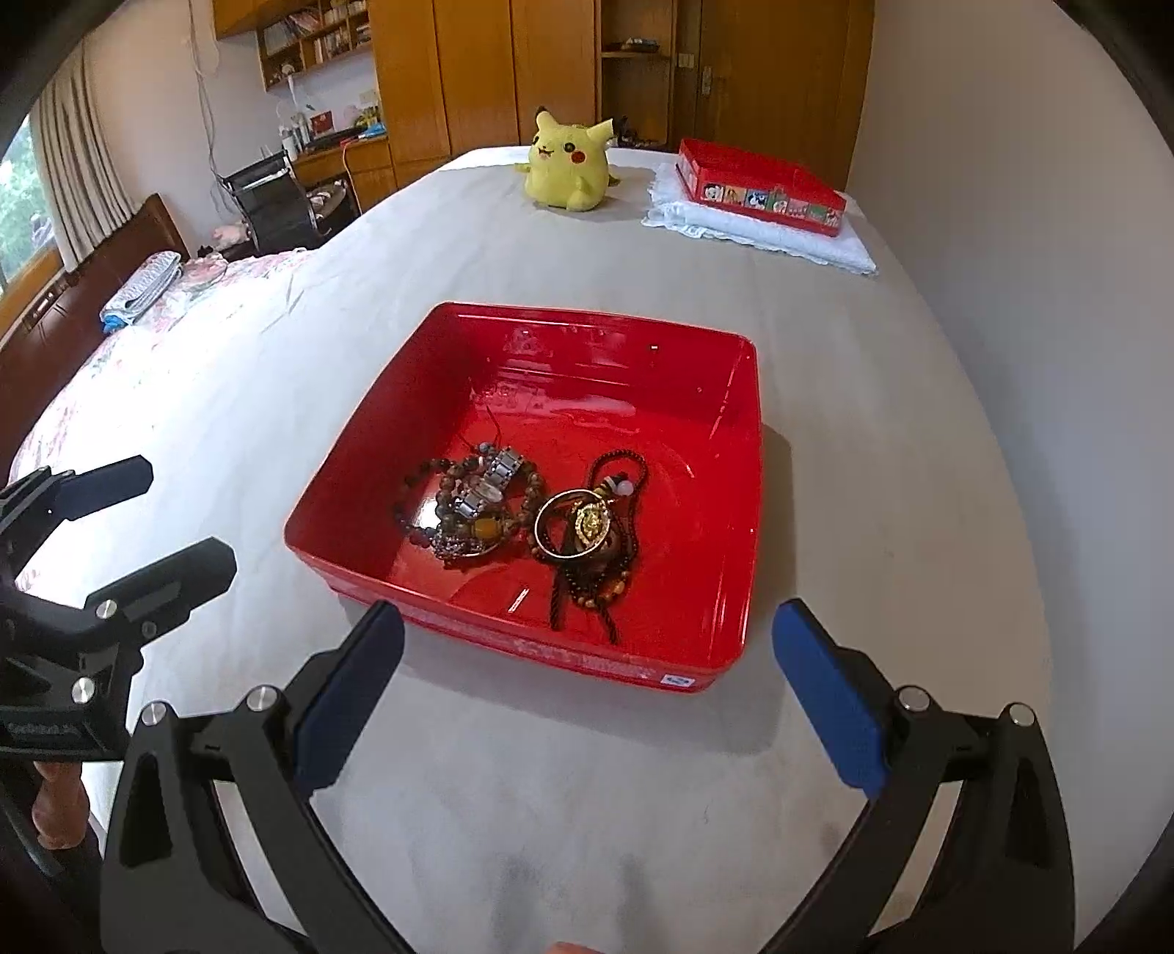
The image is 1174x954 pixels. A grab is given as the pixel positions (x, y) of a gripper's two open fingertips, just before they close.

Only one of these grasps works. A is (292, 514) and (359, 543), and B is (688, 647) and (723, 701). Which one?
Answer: B

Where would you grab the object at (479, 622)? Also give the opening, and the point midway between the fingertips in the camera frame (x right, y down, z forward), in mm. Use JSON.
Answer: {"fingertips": [[411, 654], [445, 574]], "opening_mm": 48, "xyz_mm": [-84, 69, 218]}

